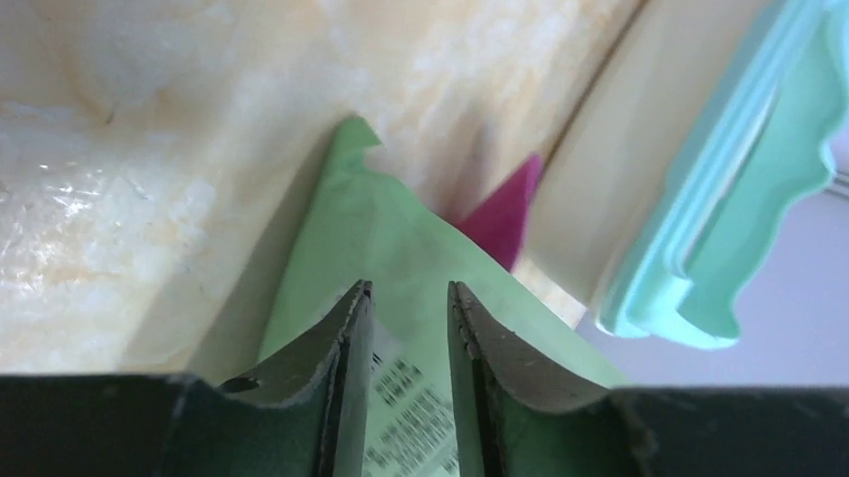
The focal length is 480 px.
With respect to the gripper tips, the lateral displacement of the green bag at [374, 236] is 14 millimetres to the left.
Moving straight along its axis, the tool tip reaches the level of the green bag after 33 millimetres.
